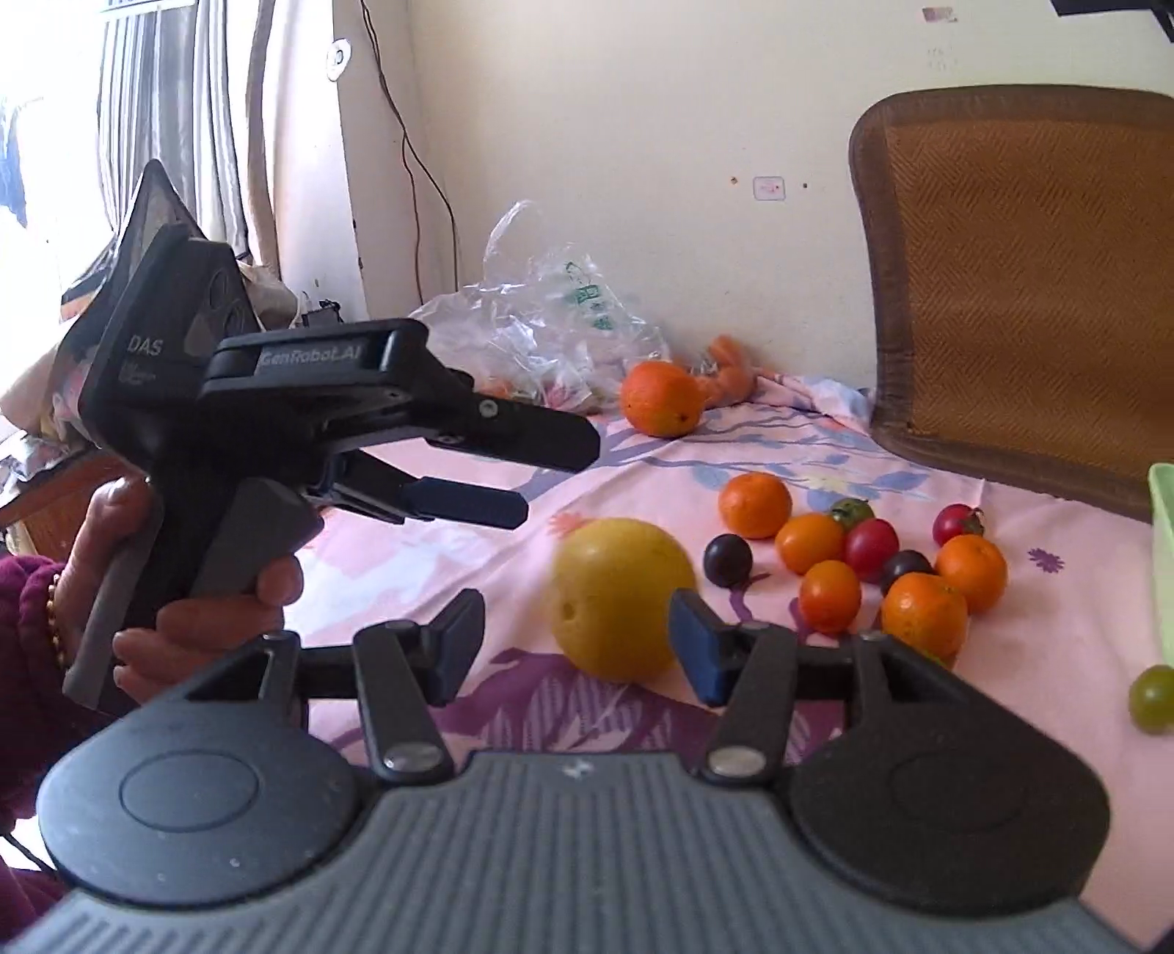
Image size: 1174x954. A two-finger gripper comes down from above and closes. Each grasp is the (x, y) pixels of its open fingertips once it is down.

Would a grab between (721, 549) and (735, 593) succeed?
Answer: Yes

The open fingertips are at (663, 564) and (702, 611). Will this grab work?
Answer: No

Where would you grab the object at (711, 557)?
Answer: [[679, 551], [781, 590]]

